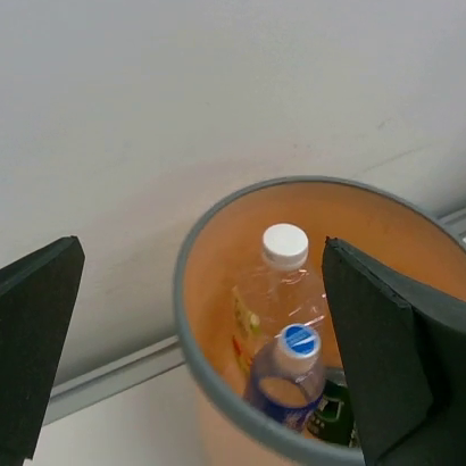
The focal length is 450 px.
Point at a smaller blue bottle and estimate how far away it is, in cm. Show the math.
Location: (285, 385)
Opposite edges: (256, 356), (323, 389)
Apparent span = sqrt((323 - 256)^2 + (389 - 356)^2) = 75 px
Real span: about 5.5 cm
Distance = focal length * real span / apparent span = 450 * 5.5 / 75 = 33.0 cm
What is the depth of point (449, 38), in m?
0.518
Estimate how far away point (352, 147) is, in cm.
55.2
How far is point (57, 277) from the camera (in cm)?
13.0
